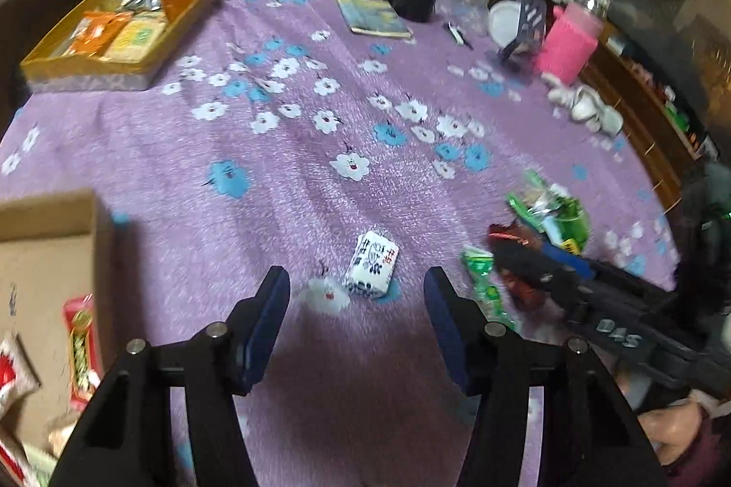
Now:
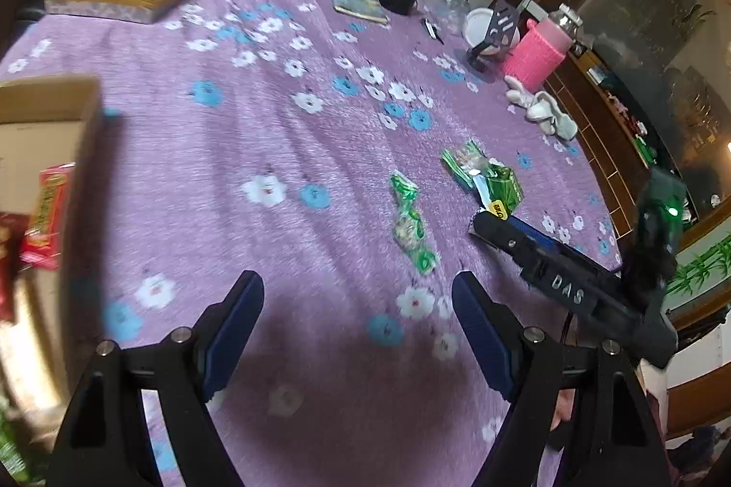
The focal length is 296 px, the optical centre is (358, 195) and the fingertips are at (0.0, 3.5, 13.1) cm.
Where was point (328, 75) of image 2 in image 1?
[366, 124]
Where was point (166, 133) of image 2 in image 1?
[191, 239]
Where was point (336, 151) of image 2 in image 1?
[395, 225]
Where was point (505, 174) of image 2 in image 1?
[571, 207]
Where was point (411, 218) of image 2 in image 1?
[490, 299]
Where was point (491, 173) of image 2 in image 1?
[557, 207]
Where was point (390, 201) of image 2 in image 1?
[464, 273]
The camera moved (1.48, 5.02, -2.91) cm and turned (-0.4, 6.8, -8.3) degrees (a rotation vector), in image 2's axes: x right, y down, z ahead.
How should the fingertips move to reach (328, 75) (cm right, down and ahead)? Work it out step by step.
Match in image 1: (366, 124)
Lens distortion: too large to triangulate
Estimated depth: about 24.7 cm
Right of the camera: about -2.7 cm
Down from the camera: about -10.6 cm
From the fingertips = (right, down, depth) - fingertips = (-2.7, -10.6, 24.7) - (0.0, 3.5, 13.1) = (-2.7, -14.1, 11.6) cm
Between the fingers? no
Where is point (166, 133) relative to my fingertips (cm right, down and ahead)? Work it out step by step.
Match in image 1: (191, 239)
Lens distortion: too large to triangulate
Estimated depth: about 16.3 cm
Right of the camera: about -12.8 cm
Down from the camera: about -4.1 cm
From the fingertips = (right, down, depth) - fingertips = (-12.8, -4.1, 16.3) - (0.0, 3.5, 13.1) = (-12.8, -7.6, 3.2) cm
Between the fingers? no
